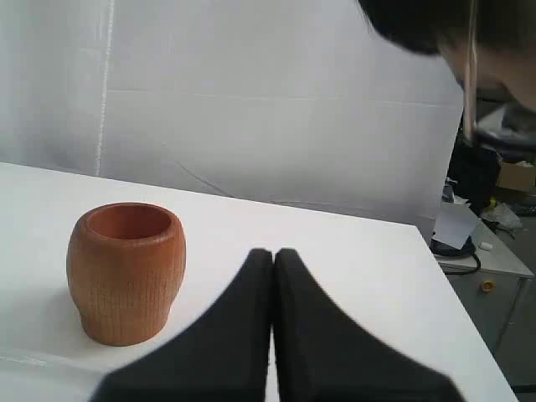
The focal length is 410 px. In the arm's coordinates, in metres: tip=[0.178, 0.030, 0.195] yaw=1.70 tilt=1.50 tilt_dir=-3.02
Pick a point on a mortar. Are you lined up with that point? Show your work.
Mortar: pixel (126, 271)
Spot straight below the gripper: below the picture
Error right in the picture ≈ -0.100 m
Error up in the picture ≈ 0.194 m
Picture right, in the arm's axes = (cos(yaw), sin(yaw)) = (cos(1.70), sin(1.70)) = (-0.129, 0.992)
Picture up, in the arm's axes = (-sin(yaw), cos(yaw)) = (-0.992, -0.129)
Move = error right · picture right + error up · picture up = -0.100 · (-0.129, 0.992) + 0.194 · (-0.992, -0.129) = (-0.180, -0.124) m
New position = tip + move = (0.178, 0.030) + (-0.180, -0.124) = (-0.002, -0.094) m
Length of the move = √((-0.180)² + (-0.124)²) = 0.219 m
Lined up (within 0.02 m)? 0.219 ≥ 0.02, so no
